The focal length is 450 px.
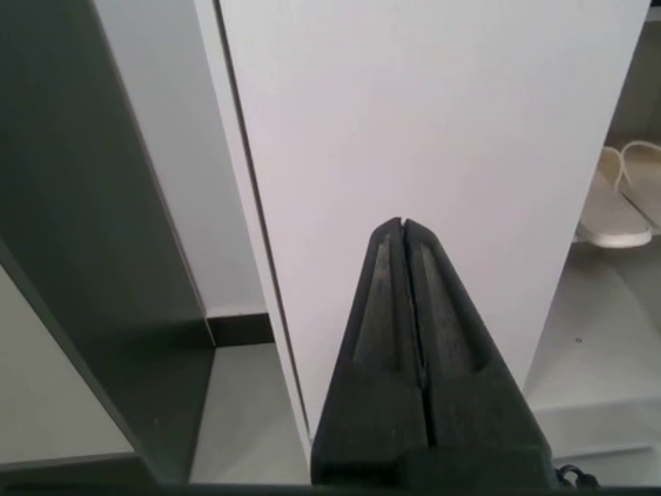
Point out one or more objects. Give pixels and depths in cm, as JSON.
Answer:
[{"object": "white slippers", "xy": [657, 193], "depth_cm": 44.2}]

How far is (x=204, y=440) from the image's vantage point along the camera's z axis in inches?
26.10

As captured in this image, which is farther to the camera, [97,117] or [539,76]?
[97,117]

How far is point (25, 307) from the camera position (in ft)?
1.215

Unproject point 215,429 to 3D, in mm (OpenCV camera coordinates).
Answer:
(-168, 268, 675)

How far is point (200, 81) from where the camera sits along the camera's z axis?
52.2 cm

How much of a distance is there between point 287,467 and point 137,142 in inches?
18.18

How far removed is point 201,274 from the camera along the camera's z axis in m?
0.699

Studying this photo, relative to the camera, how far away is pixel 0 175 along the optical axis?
0.337 m

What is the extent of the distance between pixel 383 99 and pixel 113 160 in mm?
340

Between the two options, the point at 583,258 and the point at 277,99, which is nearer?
the point at 277,99

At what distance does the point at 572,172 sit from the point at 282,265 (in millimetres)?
221

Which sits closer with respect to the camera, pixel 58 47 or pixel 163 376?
pixel 58 47

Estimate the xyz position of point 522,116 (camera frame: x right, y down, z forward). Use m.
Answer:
(0.124, -0.085, 0.280)

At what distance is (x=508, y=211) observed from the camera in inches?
12.78

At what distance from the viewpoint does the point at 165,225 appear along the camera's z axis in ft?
2.019

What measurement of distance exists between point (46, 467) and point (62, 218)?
0.305 metres

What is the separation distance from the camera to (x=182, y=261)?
66.9cm
